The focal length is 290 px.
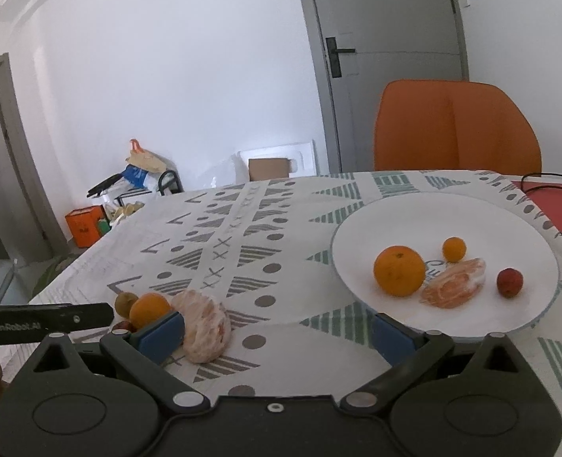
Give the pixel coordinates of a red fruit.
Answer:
(509, 282)

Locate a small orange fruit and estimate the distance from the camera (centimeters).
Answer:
[454,249], 23.8 centimeters

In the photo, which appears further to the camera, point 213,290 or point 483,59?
point 483,59

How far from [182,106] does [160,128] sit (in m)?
0.230

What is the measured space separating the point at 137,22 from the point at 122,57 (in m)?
0.272

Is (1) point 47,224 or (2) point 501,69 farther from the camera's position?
(1) point 47,224

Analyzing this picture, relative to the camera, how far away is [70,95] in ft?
5.664

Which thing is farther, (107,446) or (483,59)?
(483,59)

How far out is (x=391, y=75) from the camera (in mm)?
1377

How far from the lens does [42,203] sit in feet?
6.598

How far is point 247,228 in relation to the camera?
0.369 metres

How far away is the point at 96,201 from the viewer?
2.079m

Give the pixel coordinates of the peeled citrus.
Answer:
(206, 330)

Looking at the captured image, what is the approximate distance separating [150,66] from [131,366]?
203.4 centimetres

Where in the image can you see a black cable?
(549,186)

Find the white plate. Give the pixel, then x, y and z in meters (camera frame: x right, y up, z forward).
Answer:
(406, 220), at (0.132, 0.010, 0.293)

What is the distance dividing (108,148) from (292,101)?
4.596 ft

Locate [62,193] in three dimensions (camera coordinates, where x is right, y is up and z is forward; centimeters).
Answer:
(-198.0, 34.6, 214.4)

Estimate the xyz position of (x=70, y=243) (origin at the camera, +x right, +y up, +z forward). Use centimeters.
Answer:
(-196.7, -11.1, 226.5)

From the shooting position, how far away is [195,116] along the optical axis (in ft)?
5.610

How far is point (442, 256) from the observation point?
0.835 ft

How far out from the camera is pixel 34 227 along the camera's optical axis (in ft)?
6.835
